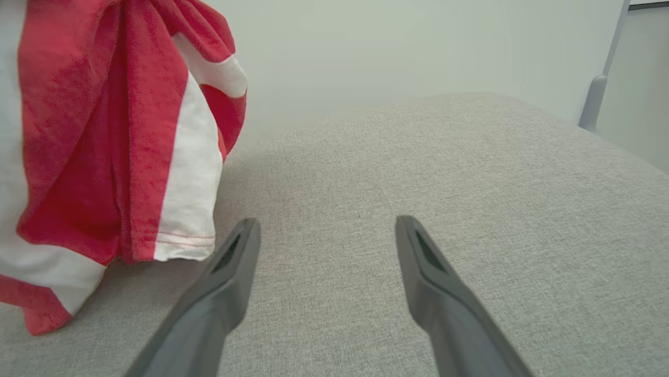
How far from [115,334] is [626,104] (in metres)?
1.693

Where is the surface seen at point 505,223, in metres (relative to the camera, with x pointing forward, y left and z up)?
(0.266, -0.129, -0.027)

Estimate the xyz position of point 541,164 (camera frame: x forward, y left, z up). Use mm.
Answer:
(332, -194, 22)

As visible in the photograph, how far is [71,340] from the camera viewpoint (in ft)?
0.671

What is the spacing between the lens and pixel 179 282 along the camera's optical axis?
0.236m

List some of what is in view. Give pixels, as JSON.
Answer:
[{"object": "garment", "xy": [78, 126]}]

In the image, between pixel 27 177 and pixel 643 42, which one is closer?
pixel 27 177

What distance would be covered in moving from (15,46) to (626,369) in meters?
0.329

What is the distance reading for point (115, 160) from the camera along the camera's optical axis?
0.184 m

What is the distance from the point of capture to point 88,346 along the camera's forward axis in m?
0.201

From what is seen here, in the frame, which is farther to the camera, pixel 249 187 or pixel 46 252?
pixel 249 187

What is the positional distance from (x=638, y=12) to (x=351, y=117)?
3150 mm

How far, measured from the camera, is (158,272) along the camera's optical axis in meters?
0.244

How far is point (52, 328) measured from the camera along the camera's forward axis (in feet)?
0.680

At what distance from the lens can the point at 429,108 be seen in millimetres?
477

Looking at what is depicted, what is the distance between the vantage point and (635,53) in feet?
5.889

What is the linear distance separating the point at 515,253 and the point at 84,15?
28.1 centimetres

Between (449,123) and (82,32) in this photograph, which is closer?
(82,32)
